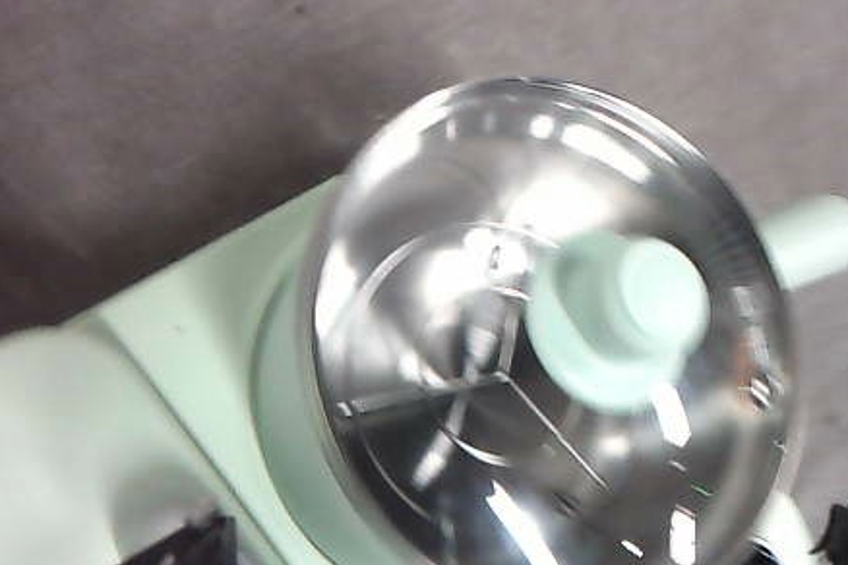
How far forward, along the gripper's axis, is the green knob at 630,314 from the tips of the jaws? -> 3.7 inches
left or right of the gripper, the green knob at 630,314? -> right
